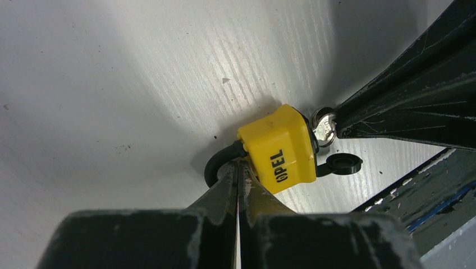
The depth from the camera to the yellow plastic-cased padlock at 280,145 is 130 mm.
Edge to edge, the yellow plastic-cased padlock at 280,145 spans 37 mm.
